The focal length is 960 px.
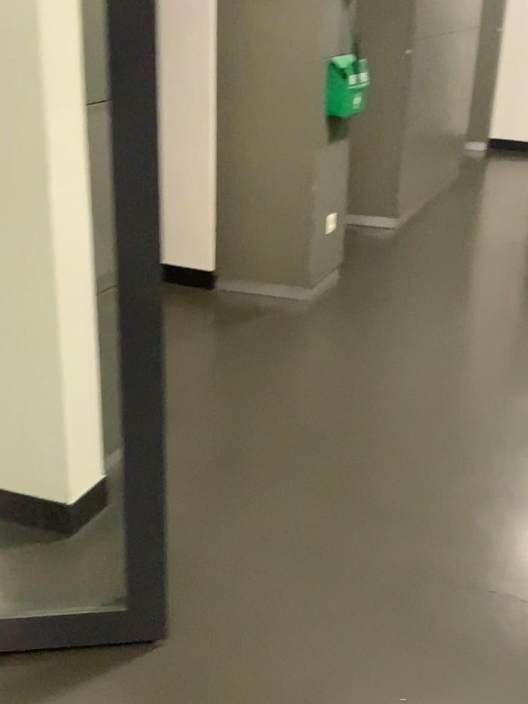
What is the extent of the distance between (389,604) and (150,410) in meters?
0.84

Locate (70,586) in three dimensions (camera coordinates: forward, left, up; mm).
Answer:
(2404, 485, -588)

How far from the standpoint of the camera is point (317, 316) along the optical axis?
4374 millimetres

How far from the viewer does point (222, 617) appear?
229 centimetres

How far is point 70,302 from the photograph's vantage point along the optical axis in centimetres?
252

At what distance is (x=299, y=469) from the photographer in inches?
118

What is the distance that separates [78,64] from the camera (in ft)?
7.56

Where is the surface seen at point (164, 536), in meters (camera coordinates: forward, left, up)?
(2.58, 0.27, -0.50)

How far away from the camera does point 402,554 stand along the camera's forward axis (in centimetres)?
256

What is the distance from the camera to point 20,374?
2500mm

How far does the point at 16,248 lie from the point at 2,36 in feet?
1.59

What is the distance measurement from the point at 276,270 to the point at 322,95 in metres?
0.82

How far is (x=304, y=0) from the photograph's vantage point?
4.07 metres

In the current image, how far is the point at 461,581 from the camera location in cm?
245

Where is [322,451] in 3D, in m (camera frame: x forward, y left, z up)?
(3.11, -0.19, -0.33)

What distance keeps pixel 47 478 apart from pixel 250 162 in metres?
2.20

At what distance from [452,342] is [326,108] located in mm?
1253

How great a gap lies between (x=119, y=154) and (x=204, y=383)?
5.96ft
